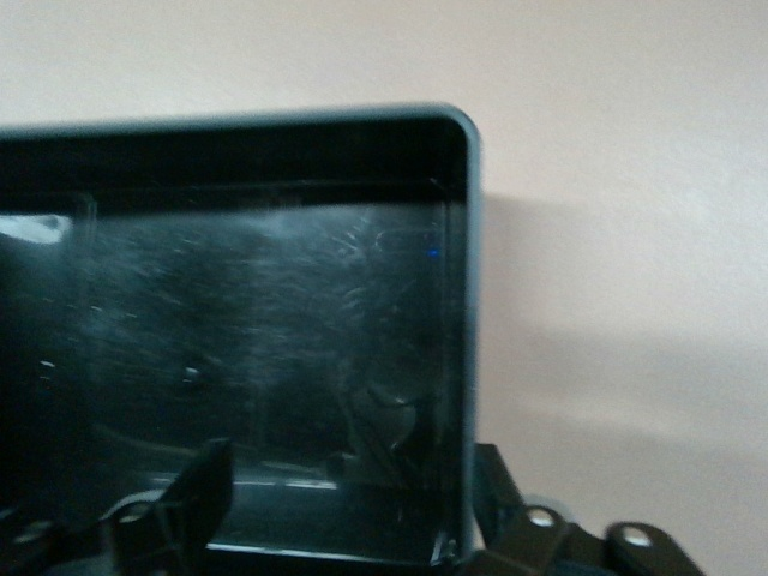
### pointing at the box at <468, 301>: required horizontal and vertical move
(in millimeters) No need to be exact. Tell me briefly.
Needs 47 millimetres to the right and 50 millimetres up to point at the box at <468, 301>.

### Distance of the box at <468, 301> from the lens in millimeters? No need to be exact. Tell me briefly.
Roughly 202 millimetres from the viewpoint.

